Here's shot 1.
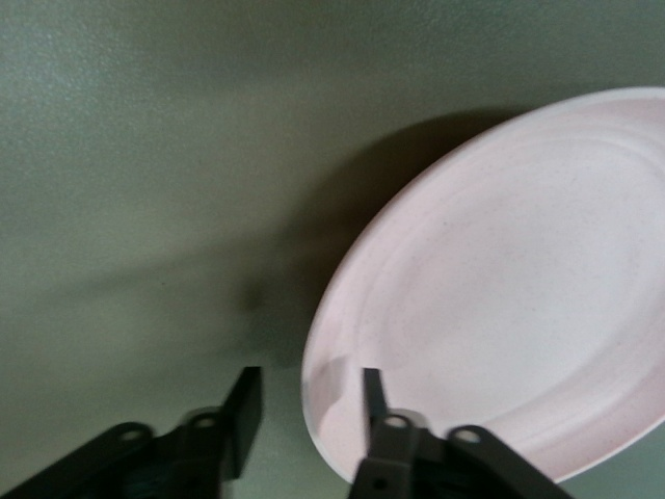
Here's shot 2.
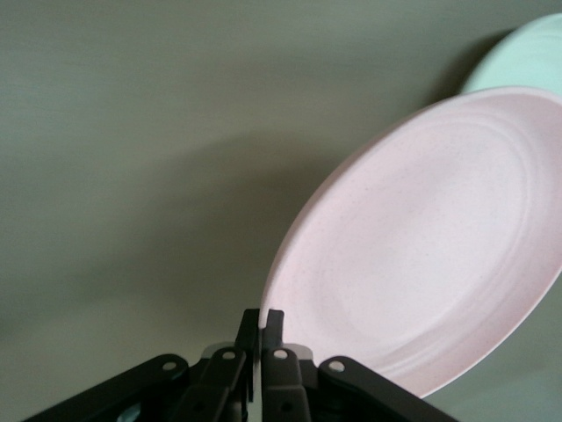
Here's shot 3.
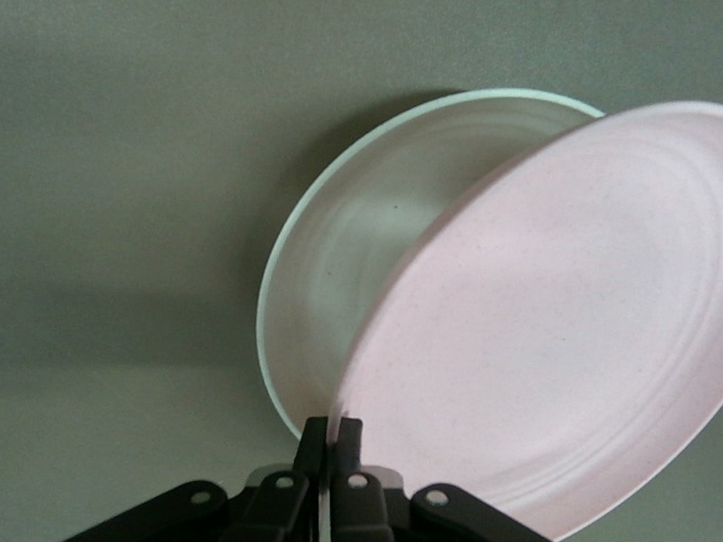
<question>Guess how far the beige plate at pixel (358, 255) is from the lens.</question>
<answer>21.4cm</answer>
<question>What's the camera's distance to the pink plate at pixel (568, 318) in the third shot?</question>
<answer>17.6cm</answer>
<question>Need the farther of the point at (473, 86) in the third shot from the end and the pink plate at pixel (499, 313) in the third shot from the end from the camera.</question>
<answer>The pink plate at pixel (499, 313) in the third shot from the end</answer>
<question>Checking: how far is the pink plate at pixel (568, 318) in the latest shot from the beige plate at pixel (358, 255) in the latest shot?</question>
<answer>9.0cm</answer>
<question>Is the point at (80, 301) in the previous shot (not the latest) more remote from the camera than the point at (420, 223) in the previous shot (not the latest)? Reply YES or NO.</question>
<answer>YES</answer>
